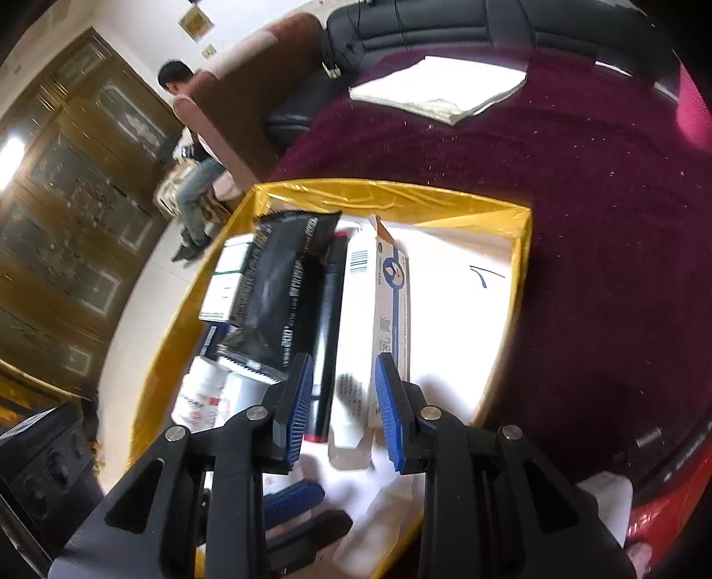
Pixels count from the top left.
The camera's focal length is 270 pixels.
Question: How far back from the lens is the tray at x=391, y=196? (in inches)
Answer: 6.6

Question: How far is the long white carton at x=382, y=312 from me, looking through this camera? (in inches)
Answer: 5.8

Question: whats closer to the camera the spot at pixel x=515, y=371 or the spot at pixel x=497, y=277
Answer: spot at pixel x=515, y=371

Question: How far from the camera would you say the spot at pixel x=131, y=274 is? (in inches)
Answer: 86.0

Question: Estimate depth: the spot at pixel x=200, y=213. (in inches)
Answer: 60.9

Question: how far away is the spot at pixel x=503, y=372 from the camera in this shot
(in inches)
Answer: 5.0

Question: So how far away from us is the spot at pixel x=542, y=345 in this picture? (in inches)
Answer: 4.8

